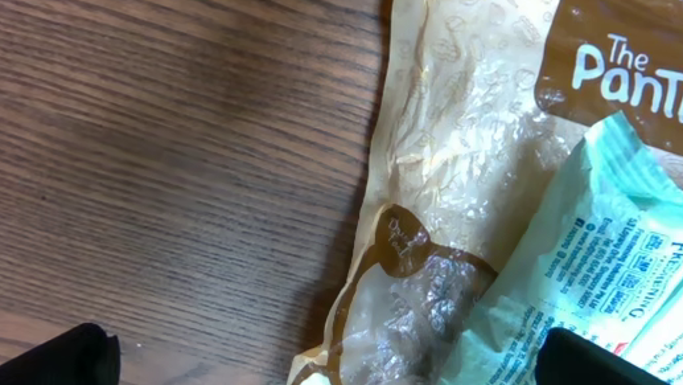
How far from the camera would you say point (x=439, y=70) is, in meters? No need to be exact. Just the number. 0.12
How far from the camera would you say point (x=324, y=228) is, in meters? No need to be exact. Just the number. 0.16
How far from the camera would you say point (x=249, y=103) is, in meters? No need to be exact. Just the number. 0.15
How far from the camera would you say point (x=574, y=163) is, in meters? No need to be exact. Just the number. 0.10
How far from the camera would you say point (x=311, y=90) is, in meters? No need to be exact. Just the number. 0.15
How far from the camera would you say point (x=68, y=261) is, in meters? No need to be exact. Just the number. 0.17
